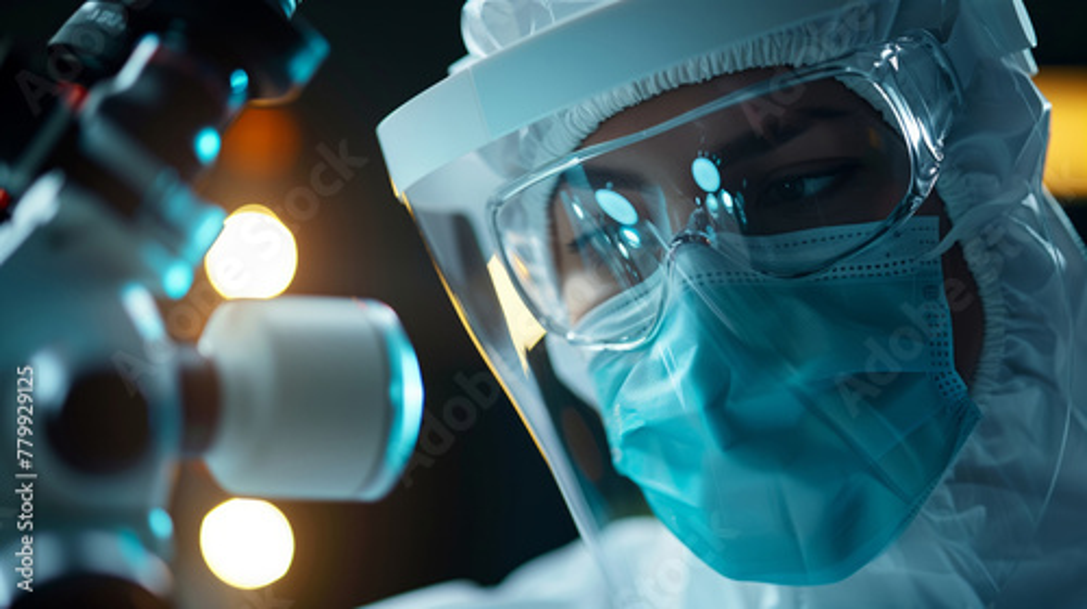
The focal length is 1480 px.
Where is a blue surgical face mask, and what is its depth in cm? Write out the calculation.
Location: (790, 405)
Edges: (629, 475), (951, 336)
Size in pixels = √((951 − 629)² + (475 − 336)²) = 351 px
Real size ≈ 13.1 cm
Depth = focal length × real size ÷ size in pixels = 1480 × 13.1 ÷ 351 = 55.2 cm
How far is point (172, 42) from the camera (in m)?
0.380
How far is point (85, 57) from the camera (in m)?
0.379
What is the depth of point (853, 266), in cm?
55.7
